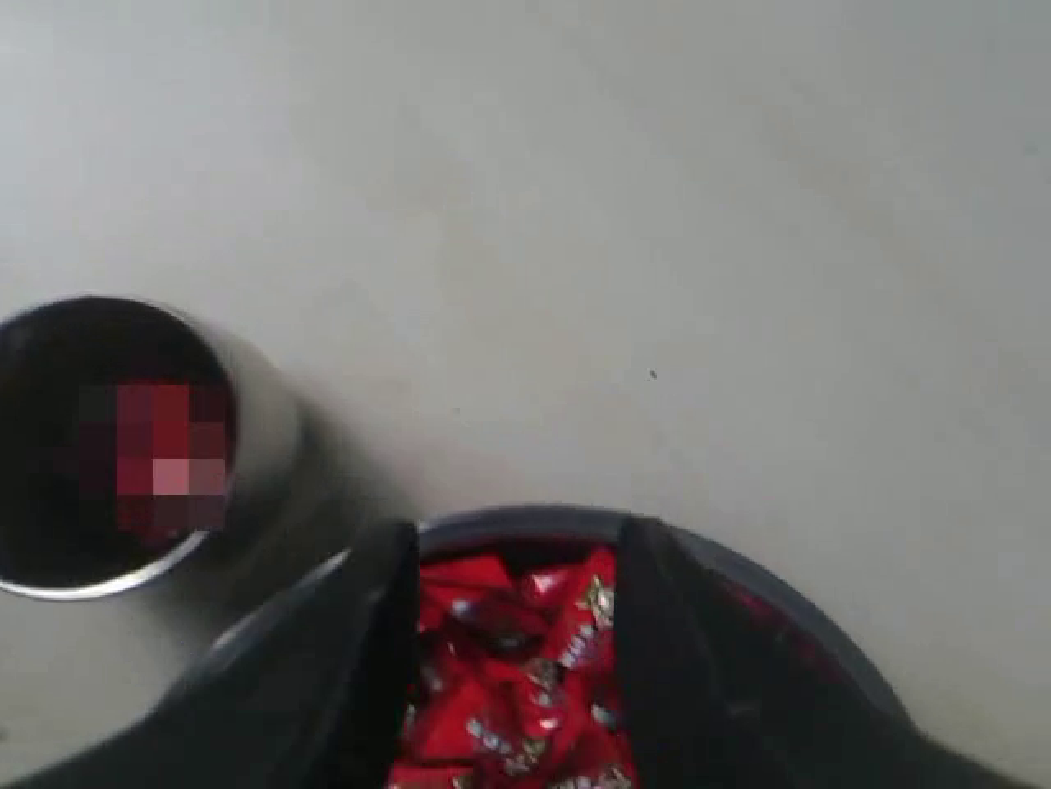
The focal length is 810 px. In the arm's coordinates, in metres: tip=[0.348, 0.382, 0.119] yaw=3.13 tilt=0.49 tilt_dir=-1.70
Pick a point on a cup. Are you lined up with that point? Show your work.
Cup: at (257, 410)
Going straight down, the gripper lands at: (489, 527)
Gap right in the picture ≈ -0.056 m
Gap up in the picture ≈ 0.028 m
Picture right, in the arm's axes = (cos(yaw), sin(yaw)) = (cos(3.13), sin(3.13)) = (-1.000, 0.012)
Picture up, in the arm's axes = (-sin(yaw), cos(yaw)) = (-0.012, -1.000)
Move = gap right · picture right + gap up · picture up = -0.056 · (-1.000, 0.012) + 0.028 · (-0.012, -1.000) = (0.056, -0.029) m
New position = tip + move = (0.348, 0.382) + (0.056, -0.029) = (0.404, 0.353) m
Distance to move = √(0.056² + (-0.029)²) = 0.063 m
Lined up (within 0.02 m)? 0.063 ≥ 0.02, so no
